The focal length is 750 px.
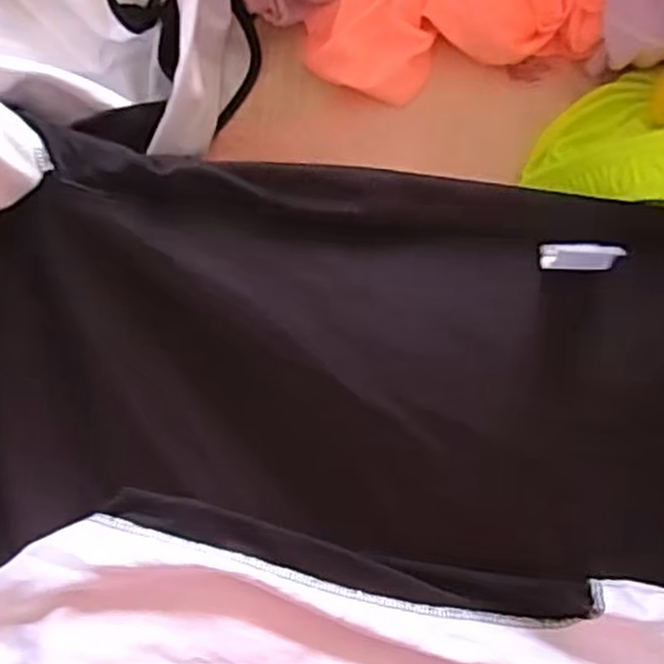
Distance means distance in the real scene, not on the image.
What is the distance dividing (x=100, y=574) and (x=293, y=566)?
11.3cm

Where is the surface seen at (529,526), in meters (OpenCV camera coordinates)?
(0.118, 0.120, 0.454)

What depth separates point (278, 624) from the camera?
16.96 inches

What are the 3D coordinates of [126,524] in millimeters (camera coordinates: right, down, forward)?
(-121, 115, 423)

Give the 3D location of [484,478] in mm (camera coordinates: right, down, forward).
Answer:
(90, 90, 452)

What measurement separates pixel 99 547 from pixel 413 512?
0.619 feet

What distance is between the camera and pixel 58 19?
18.51 inches

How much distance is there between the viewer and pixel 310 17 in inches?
19.35

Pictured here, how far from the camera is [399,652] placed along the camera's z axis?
1.419 feet

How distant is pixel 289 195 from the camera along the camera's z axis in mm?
408

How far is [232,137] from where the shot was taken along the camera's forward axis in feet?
1.609

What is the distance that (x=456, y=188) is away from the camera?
42.2cm

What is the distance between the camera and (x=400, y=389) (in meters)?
0.437

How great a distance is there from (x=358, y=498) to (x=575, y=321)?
159 millimetres

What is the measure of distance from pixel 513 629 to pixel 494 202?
0.247 m

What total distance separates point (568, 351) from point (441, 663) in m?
0.196

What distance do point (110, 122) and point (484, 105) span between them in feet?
0.778

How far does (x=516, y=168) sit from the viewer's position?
494 mm
